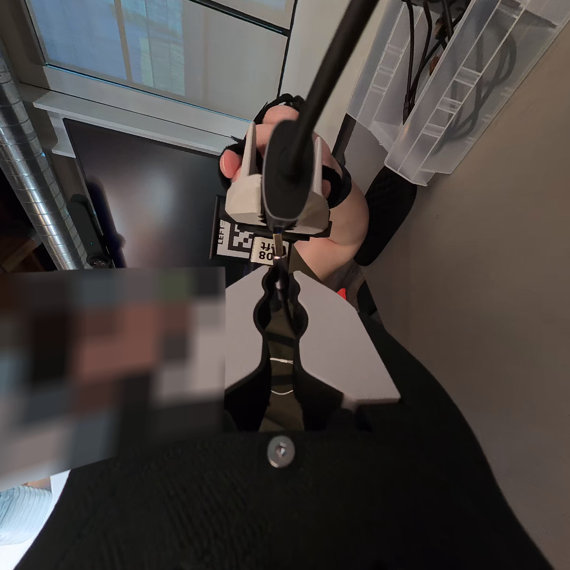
Could you estimate how far the surface at 280,212 is from the camera? -> around 7.4 centimetres
please estimate depth for the surface at 20,513 -> around 210.6 centimetres
Quick one: the surface at 370,367 or the surface at 61,145, which is farther out from the camera? -> the surface at 61,145
the depth at the surface at 321,404? -> around 7.0 centimetres
How far away does the surface at 400,453 sit from the point where this was shot? -> around 5.0 centimetres
In the actual world, the surface at 280,212 is how far from the surface at 370,367? -> around 5.5 centimetres
Compute the norm of the vector from the surface at 396,182 to the surface at 400,453. -> around 42.6 centimetres
